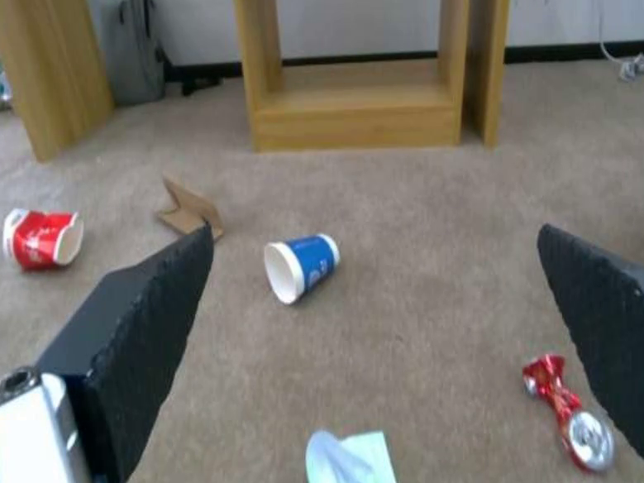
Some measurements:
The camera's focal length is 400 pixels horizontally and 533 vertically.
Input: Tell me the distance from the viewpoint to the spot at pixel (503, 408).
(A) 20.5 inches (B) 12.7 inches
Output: A
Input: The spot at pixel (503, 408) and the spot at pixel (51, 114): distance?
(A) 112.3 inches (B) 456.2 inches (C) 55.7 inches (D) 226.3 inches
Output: C
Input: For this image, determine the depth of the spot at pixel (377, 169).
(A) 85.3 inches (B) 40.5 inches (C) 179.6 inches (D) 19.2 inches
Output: B
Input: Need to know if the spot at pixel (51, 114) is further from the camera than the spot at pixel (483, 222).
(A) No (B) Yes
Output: B
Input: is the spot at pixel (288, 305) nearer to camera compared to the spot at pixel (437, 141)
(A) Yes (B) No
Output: A
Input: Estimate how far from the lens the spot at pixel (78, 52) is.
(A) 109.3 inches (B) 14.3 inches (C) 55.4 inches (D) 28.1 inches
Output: C
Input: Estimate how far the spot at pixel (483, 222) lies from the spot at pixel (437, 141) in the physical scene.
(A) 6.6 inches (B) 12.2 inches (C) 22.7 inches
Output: B
